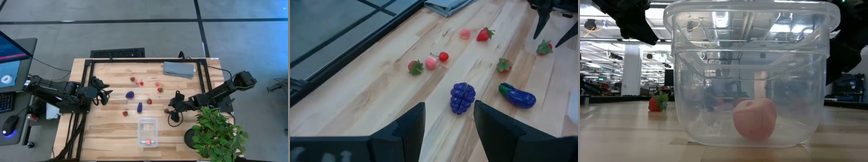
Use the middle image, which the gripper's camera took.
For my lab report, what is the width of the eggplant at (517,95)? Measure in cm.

3.3

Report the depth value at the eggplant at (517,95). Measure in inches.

11.7

